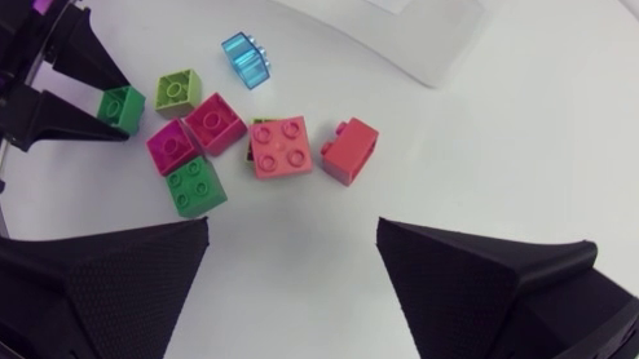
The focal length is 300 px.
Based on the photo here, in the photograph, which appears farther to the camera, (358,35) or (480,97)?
(358,35)

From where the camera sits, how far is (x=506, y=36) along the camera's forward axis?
216 mm

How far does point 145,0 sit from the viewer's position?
0.871 feet

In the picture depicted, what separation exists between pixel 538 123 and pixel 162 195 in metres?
0.309

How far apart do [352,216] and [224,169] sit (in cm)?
9.5

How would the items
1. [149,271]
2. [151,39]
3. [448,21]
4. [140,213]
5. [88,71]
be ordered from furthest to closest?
[151,39]
[448,21]
[140,213]
[88,71]
[149,271]

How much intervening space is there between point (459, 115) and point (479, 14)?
0.124m

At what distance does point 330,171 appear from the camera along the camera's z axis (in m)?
0.184

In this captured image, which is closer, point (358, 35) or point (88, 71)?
point (88, 71)

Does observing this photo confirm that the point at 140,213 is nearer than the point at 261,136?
No

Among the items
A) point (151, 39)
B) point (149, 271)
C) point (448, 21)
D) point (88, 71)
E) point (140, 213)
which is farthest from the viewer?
point (151, 39)

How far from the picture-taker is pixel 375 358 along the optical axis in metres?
0.165

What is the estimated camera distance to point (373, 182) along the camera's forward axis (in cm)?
19.3

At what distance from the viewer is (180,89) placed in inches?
7.88

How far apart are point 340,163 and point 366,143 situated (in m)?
0.019

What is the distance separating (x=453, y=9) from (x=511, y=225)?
199 millimetres

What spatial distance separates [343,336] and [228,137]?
0.154 m

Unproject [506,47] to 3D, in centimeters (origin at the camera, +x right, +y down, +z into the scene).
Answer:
(17.7, -11.6, 21.3)

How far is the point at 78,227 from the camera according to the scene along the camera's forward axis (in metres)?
0.199

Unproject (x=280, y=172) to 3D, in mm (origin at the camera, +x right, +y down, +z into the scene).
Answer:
(-21, -4, 159)

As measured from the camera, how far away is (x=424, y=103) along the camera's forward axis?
0.671 ft

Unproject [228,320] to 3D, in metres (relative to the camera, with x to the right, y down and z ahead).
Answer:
(-0.059, 0.098, 0.177)

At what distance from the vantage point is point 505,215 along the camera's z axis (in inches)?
7.09
